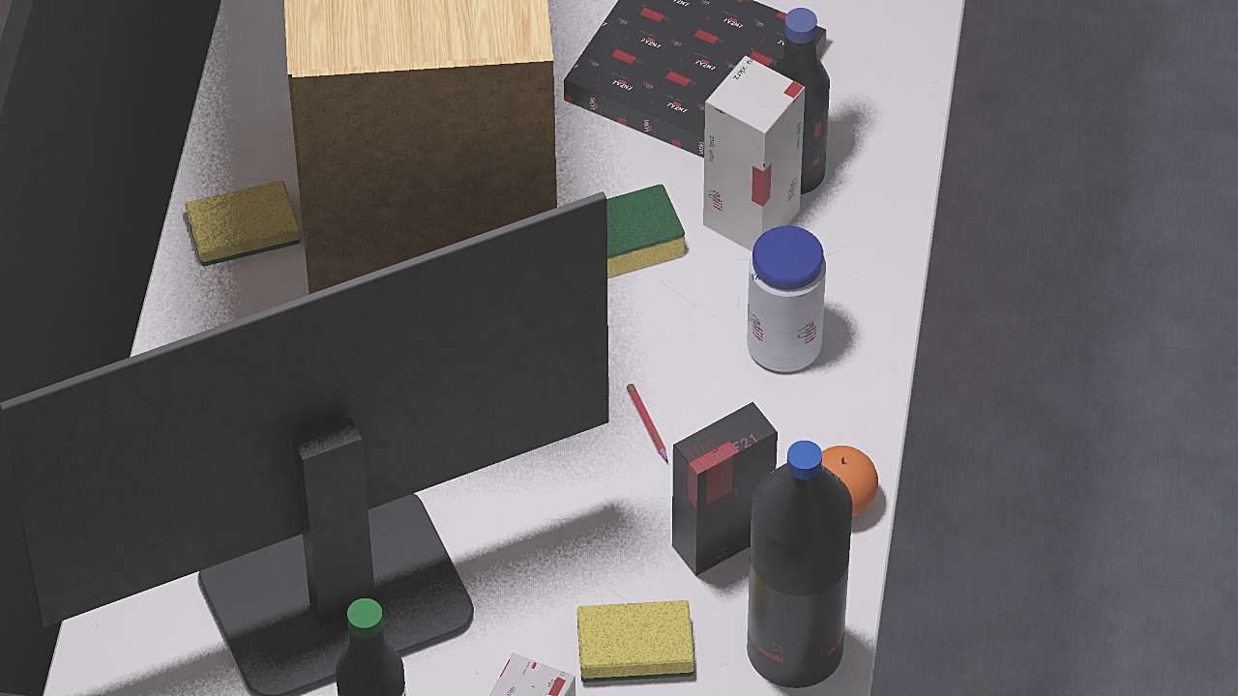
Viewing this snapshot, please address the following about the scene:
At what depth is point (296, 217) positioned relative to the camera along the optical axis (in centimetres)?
457.4

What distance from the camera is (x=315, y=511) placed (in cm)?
414.1

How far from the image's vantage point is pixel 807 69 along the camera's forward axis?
4453mm

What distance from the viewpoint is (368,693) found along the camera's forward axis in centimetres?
409.0

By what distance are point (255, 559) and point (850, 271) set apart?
651mm

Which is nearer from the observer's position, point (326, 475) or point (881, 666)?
point (326, 475)

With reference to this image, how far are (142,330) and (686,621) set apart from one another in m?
0.622

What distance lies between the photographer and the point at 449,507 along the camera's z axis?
4376 millimetres

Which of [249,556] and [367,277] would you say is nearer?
[367,277]

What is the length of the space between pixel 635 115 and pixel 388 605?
604 mm

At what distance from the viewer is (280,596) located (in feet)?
14.133

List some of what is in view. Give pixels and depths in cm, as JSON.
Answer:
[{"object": "box", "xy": [752, 153], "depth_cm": 442.4}, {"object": "sponge", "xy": [634, 641], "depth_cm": 425.8}]

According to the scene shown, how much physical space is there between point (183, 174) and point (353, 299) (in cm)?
68.4

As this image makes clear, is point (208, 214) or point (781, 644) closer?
point (781, 644)

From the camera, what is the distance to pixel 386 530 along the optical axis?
4.350 meters

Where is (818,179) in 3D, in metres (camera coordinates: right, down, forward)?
(0.195, -0.164, 4.585)

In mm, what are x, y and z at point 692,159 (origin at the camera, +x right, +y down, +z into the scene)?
(72, -185, 4614)

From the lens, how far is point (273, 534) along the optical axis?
4189mm
